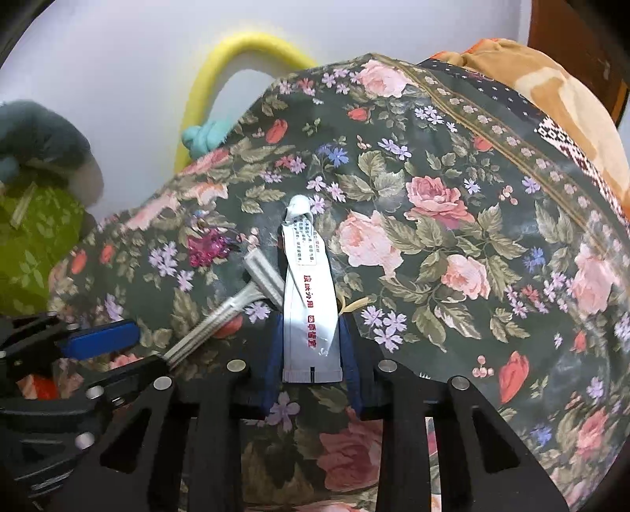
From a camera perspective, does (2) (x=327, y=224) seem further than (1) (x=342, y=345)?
Yes

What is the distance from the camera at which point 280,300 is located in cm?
13.0

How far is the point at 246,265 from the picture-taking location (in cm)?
13.0

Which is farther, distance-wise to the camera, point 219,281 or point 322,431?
point 219,281

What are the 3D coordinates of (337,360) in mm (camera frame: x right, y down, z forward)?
(14, 48, 109)

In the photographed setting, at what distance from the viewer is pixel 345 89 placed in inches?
7.53

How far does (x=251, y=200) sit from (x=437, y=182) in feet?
0.47

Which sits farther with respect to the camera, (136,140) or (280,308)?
(136,140)

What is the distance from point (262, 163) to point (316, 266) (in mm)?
106

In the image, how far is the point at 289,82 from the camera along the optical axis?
7.84 inches

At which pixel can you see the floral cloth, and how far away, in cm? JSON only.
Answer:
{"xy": [453, 244], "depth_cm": 14.1}

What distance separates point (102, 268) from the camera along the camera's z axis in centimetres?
14.9

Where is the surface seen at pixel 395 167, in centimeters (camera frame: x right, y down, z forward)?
(6.8, -7.2, 16.9)

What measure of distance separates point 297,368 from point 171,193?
0.529 feet

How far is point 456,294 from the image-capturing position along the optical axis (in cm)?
11.8

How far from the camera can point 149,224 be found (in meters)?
0.15

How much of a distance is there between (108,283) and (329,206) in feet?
0.59

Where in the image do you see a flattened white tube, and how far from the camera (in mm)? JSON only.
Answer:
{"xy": [309, 299], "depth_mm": 120}

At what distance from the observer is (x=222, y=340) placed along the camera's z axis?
0.13 metres
